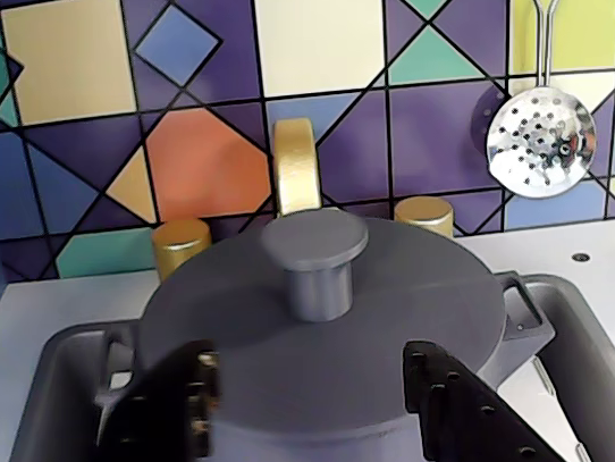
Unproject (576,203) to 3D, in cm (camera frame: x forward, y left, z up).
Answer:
(38.3, -14.2, 1.4)

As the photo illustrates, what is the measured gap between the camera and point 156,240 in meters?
0.33

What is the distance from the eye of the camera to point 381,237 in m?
0.22

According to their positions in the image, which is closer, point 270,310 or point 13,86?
point 270,310

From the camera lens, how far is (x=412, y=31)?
32.7 centimetres

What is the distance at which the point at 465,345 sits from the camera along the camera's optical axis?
172 mm

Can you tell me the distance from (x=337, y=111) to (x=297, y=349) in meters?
0.19

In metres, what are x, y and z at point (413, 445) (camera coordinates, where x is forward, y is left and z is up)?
(0.158, -0.023, -0.046)

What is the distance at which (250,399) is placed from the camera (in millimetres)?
162

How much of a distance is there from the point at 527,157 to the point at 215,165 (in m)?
0.15

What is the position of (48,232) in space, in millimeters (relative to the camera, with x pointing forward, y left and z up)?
(362, 127, -1)

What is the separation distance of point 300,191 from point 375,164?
0.275ft

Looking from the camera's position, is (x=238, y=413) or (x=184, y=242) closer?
(x=238, y=413)

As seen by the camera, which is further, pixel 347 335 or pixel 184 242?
pixel 184 242

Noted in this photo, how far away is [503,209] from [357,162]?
82mm

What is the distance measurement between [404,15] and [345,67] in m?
0.04

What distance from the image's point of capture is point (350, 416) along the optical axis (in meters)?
0.15

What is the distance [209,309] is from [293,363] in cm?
3.4

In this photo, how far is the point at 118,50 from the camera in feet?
1.05

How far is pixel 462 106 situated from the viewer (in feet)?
1.14

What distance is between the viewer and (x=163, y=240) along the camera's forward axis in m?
0.33
